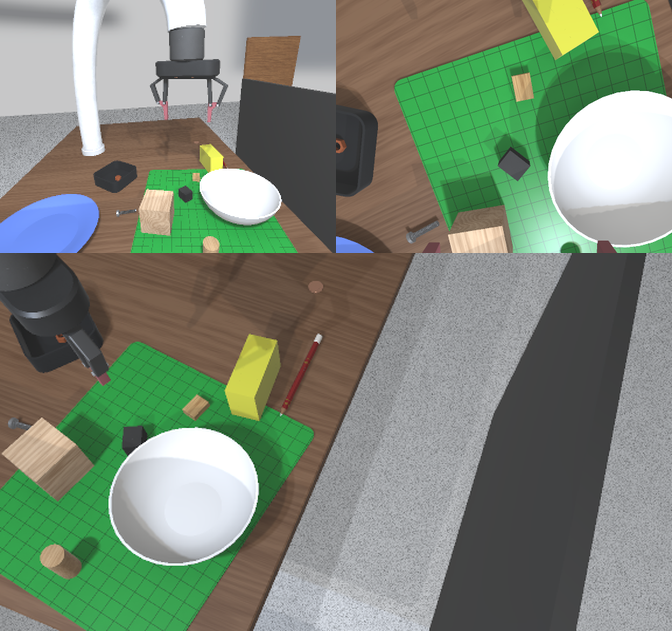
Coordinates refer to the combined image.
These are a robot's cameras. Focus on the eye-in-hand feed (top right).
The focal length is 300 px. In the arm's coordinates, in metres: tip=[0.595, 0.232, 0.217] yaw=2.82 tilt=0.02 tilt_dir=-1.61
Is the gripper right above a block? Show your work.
Block: pixel (514, 163)
Going straight down, the gripper lands at: (518, 166)
Error right in the picture ~ -0.004 m
Error up in the picture ~ 0.004 m
Picture right, in the arm's axes = (cos(yaw), sin(yaw)) = (cos(2.82), sin(2.82)) = (-0.949, 0.316)
Picture up, in the arm's axes = (-sin(yaw), cos(yaw)) = (-0.316, -0.949)
Move = error right * picture right + error up * picture up = -0.004 * (-0.949, 0.316) + 0.004 * (-0.316, -0.949) = (0.003, -0.005) m
Goal = tip + move = (0.595, 0.232) + (0.003, -0.005) = (0.598, 0.227) m
Distance to move = sqrt(0.003**2 + (-0.005)**2) = 0.006 m
Lined up (within 0.02 m)? 0.006 < 0.02, so yes
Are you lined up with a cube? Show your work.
Cube: pixel (481, 244)
Going straight down, the gripper lands at: (518, 166)
Error right in the picture ~ -0.043 m
Error up in the picture ~ -0.082 m
Picture right, in the arm's axes = (cos(yaw), sin(yaw)) = (cos(2.82), sin(2.82)) = (-0.949, 0.316)
Picture up, in the arm's axes = (-sin(yaw), cos(yaw)) = (-0.316, -0.949)
Move = error right * picture right + error up * picture up = -0.043 * (-0.949, 0.316) + (-0.082) * (-0.316, -0.949) = (0.067, 0.064) m
Goal = tip + move = (0.595, 0.232) + (0.067, 0.064) = (0.662, 0.296) m
Distance to move = sqrt(0.067**2 + 0.064**2) = 0.093 m
Lined up (within 0.02 m)? 0.093 >= 0.02, so no
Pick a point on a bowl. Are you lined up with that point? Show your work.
Bowl: pixel (629, 168)
Going straight down, the gripper lands at: (518, 166)
Error right in the picture ~ 0.142 m
Error up in the picture ~ -0.011 m
Picture right, in the arm's axes = (cos(yaw), sin(yaw)) = (cos(2.82), sin(2.82)) = (-0.949, 0.316)
Picture up, in the arm's axes = (-sin(yaw), cos(yaw)) = (-0.316, -0.949)
Move = error right * picture right + error up * picture up = 0.142 * (-0.949, 0.316) + (-0.011) * (-0.316, -0.949) = (-0.131, 0.055) m
Goal = tip + move = (0.595, 0.232) + (-0.131, 0.055) = (0.464, 0.287) m
Distance to move = sqrt((-0.131)**2 + 0.055**2) = 0.142 m
Lined up (within 0.02 m)? 0.142 >= 0.02, so no
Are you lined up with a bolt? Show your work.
Bolt: pixel (414, 236)
Going straight down, the gripper lands at: (518, 166)
Error right in the picture ~ -0.142 m
Error up in the picture ~ -0.099 m
Picture right, in the arm's axes = (cos(yaw), sin(yaw)) = (cos(2.82), sin(2.82)) = (-0.949, 0.316)
Picture up, in the arm's axes = (-sin(yaw), cos(yaw)) = (-0.316, -0.949)
Move = error right * picture right + error up * picture up = -0.142 * (-0.949, 0.316) + (-0.099) * (-0.316, -0.949) = (0.166, 0.049) m
Goal = tip + move = (0.595, 0.232) + (0.166, 0.049) = (0.761, 0.281) m
Distance to move = sqrt(0.166**2 + 0.049**2) = 0.173 m
Lined up (within 0.02 m)? 0.173 >= 0.02, so no
